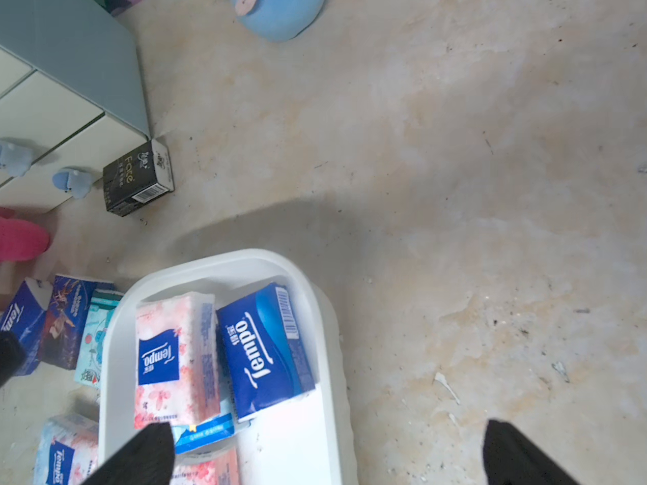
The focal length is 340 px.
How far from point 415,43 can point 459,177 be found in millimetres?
111

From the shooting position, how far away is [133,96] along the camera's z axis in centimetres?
33.7

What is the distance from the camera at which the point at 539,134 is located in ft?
0.76

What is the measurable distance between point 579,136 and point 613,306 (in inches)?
3.92

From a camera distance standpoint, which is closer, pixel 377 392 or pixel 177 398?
pixel 177 398

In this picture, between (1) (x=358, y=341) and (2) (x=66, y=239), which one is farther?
(2) (x=66, y=239)

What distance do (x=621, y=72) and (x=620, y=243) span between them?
0.338 feet

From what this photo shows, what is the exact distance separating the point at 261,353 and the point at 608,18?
305 mm

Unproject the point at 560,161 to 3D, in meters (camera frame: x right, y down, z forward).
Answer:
(0.150, -0.048, 0.223)

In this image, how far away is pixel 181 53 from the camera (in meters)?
0.36

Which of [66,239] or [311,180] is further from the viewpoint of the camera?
[66,239]

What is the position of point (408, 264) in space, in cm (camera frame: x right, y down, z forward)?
(5.9, 1.5, 24.1)

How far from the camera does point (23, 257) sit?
349mm

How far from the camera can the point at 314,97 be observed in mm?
294

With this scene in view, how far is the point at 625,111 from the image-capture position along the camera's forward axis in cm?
21.7

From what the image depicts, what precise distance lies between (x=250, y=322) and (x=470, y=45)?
24.5 cm

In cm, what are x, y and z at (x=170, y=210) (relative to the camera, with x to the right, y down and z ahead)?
(-14.7, -2.8, 32.3)

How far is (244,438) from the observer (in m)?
0.25

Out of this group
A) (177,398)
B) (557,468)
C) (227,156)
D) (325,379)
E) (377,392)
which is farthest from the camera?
(227,156)

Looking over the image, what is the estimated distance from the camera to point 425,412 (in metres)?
0.22

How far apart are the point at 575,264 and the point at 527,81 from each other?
0.12 metres

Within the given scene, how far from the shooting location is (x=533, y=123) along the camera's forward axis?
0.23 metres

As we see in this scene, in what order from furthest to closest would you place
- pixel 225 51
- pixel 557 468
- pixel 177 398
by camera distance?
1. pixel 225 51
2. pixel 177 398
3. pixel 557 468
